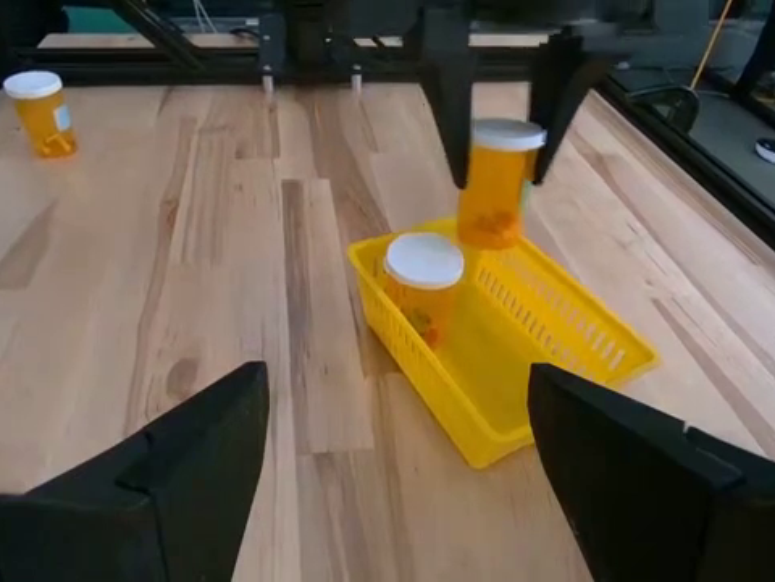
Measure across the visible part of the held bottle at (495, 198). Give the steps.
Real size ≈ 7.0 cm
Edge pixels: (487, 247), (510, 120)
Size in the image = √((510 − 487)² + (247 − 120)²) = 129 px
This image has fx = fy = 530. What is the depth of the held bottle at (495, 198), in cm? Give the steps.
Distance = focal length × real size / size in the image = 530 × 7.0 / 129 = 28.8 cm
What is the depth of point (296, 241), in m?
0.42
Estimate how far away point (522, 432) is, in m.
0.24
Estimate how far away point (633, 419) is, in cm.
7.8
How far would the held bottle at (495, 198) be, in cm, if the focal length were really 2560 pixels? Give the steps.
Distance = focal length × real size / size in the image = 2560 × 7.0 / 129 = 138.9 cm
